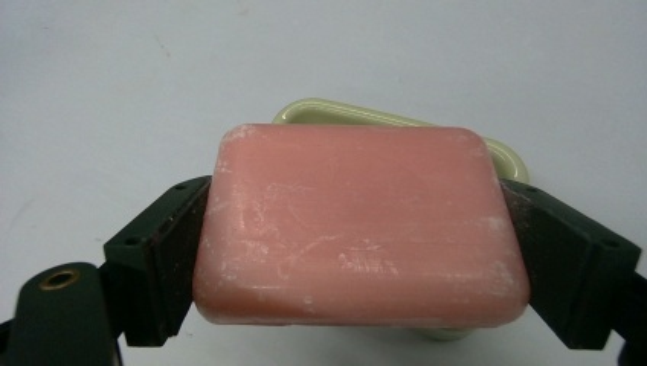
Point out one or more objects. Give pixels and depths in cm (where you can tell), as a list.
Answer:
- soap bar [359, 229]: 7.6 cm
- soap dish [397, 121]

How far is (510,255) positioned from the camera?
0.242 ft

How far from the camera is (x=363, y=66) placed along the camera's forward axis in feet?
0.74

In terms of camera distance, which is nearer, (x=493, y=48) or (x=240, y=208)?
(x=240, y=208)

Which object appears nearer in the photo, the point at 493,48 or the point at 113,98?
the point at 493,48

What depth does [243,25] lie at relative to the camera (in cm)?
26.8

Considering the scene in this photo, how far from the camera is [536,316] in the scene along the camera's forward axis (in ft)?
0.46

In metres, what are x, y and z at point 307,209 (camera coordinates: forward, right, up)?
(0.079, -0.004, -0.006)

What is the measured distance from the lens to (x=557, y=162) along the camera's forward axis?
0.17m

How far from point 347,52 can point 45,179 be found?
228 mm

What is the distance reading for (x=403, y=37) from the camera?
0.23m

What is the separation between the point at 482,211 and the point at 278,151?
0.05 m

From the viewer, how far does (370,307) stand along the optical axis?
0.07m

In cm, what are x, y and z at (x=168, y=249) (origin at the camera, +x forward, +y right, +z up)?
(6.9, -3.2, -1.4)

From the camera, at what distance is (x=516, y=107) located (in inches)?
7.46

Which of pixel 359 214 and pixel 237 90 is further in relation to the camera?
pixel 237 90

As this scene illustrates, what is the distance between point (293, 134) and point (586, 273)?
0.236 feet

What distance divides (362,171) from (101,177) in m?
0.21
